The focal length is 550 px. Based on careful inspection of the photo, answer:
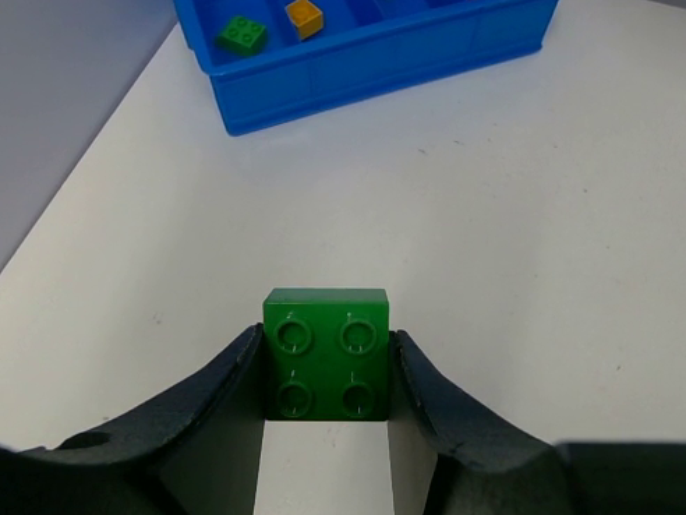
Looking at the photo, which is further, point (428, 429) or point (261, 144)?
point (261, 144)

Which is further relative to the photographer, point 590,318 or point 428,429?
point 590,318

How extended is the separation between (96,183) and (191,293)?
5.83 inches

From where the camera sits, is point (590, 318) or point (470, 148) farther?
point (470, 148)

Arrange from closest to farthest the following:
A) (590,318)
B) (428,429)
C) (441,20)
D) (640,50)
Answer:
1. (428,429)
2. (590,318)
3. (441,20)
4. (640,50)

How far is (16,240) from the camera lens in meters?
0.468

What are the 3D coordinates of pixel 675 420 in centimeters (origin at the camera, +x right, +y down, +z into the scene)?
(25.0, 12.2, 39.9)

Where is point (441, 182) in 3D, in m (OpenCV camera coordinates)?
(0.089, -0.068, 0.497)

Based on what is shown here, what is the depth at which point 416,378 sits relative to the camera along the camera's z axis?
0.103 m

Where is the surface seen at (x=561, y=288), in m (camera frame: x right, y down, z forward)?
(0.181, 0.026, 0.449)

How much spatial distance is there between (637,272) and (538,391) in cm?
14.1

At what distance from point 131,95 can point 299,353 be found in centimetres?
49.5

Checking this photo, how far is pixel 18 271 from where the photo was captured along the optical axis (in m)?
0.458

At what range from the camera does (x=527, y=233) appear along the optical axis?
0.473m

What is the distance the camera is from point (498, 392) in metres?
0.410

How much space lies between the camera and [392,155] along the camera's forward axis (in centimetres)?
51.1

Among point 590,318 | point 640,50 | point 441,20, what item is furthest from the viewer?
point 640,50

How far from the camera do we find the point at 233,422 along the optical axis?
0.102m

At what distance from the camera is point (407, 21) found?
46.9 centimetres

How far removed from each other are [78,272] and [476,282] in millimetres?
332

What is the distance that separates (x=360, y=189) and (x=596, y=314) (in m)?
0.225

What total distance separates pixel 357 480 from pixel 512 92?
39.5 centimetres

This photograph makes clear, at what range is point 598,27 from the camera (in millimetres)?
588
